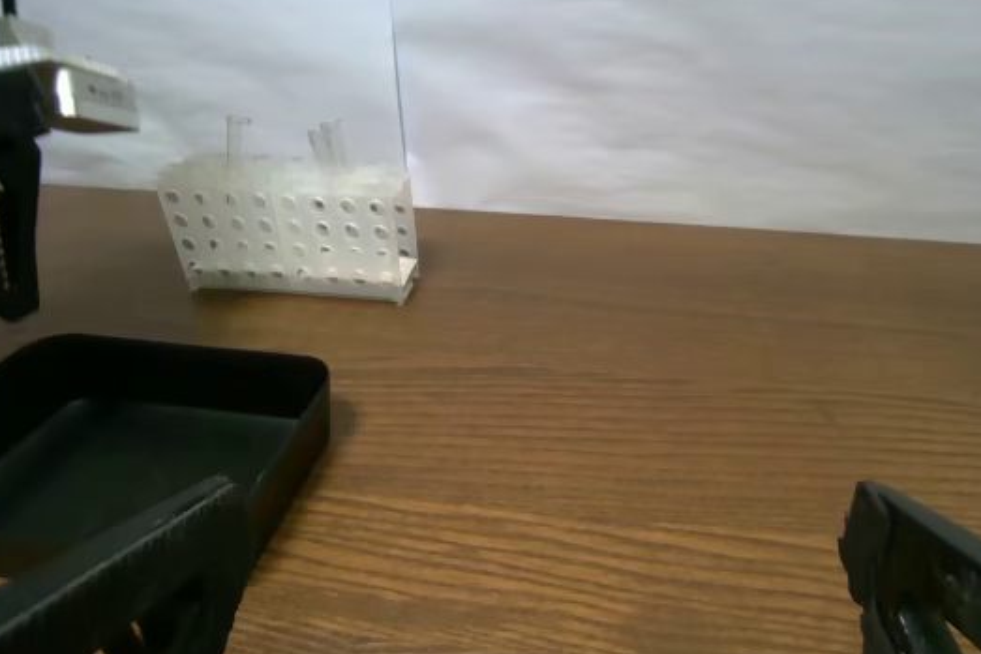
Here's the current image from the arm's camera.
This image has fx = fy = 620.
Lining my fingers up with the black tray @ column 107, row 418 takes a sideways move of two hundred sixty-one millimetres to the left.
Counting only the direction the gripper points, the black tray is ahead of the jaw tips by two hundred thirteen millimetres.
